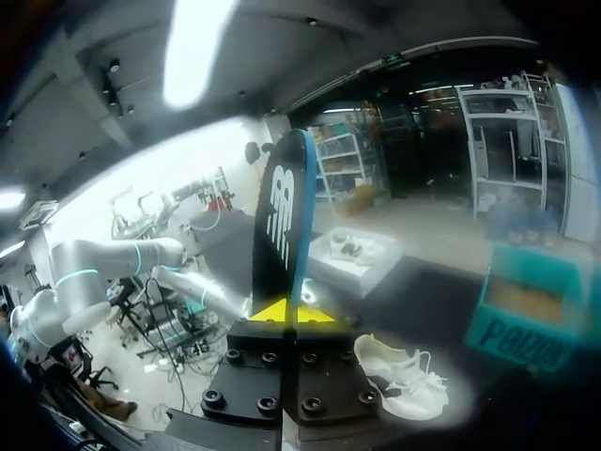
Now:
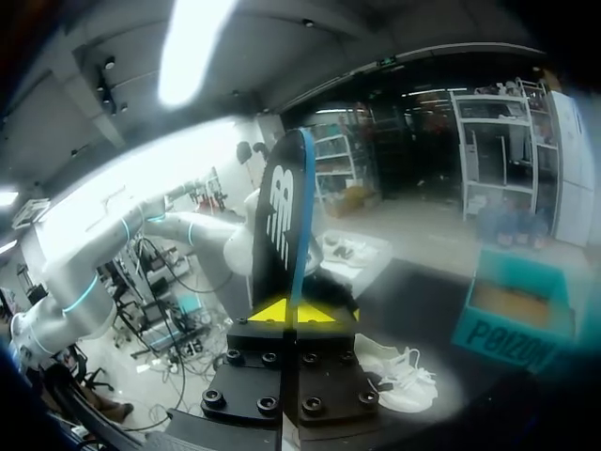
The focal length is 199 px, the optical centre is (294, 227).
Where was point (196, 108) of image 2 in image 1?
[203, 109]
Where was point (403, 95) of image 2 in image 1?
[410, 93]
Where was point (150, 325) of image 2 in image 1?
[157, 325]
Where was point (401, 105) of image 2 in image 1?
[408, 103]
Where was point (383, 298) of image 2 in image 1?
[393, 297]
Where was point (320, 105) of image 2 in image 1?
[327, 105]
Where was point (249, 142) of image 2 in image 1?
[257, 142]
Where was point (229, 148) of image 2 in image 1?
[237, 149]
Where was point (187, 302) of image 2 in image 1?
[194, 302]
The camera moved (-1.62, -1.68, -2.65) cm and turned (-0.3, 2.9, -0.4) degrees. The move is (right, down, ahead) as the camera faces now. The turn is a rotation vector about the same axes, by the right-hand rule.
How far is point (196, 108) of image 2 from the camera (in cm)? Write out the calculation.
Match in image 1: (203, 109)
Lens distortion: too large to triangulate
Depth ≈ 367.5 cm
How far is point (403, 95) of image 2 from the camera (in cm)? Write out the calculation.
Match in image 1: (410, 93)
Lens distortion: too large to triangulate
Depth ≈ 274.0 cm
